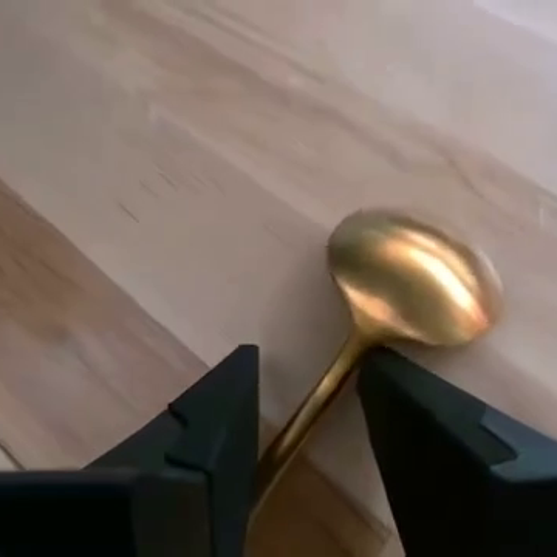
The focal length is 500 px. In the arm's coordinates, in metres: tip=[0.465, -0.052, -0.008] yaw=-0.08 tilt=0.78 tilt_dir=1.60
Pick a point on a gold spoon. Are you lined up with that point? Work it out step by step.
Gold spoon: at (401, 302)
Spot straight below the gripper: (321, 364)
Error right in the image ≈ 0.017 m
Error up in the image ≈ 0.010 m
Image right, in the arm's axes = (cos(yaw), sin(yaw)) = (cos(-0.08), sin(-0.08)) = (0.997, -0.080)
Image up, in the arm's axes = (-sin(yaw), cos(yaw)) = (0.080, 0.997)
Move = error right × image right + error up × image up = 0.017 × (0.997, -0.080) + 0.010 × (0.080, 0.997) = (0.018, 0.009) m
Target = tip + move = (0.465, -0.052) + (0.018, 0.009) = (0.483, -0.043) m
Distance to move = √(0.018² + 0.009²) = 0.02012 m
Lined up (within 0.02 m)? 0.02012 ≥ 0.02, so no
